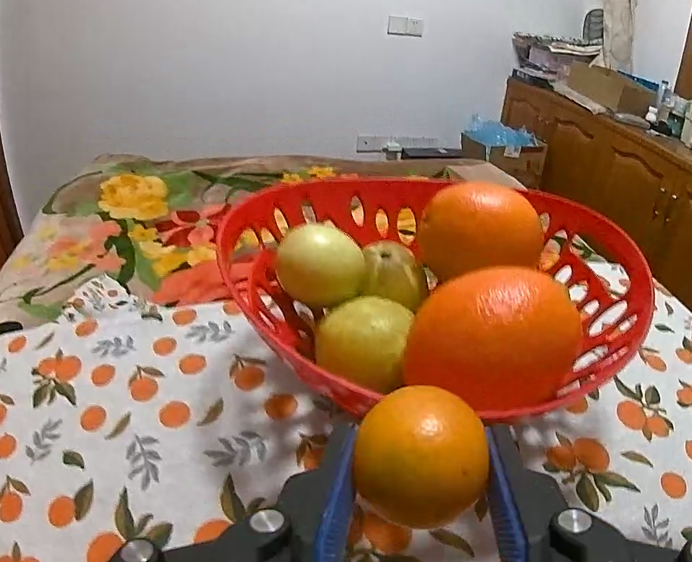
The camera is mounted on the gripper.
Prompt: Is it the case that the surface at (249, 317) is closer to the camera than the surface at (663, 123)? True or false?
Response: true

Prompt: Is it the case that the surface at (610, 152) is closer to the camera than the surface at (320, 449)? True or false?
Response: false

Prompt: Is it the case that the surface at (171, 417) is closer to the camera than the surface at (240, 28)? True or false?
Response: true

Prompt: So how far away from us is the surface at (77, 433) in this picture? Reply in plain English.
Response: 23.9 cm or so.

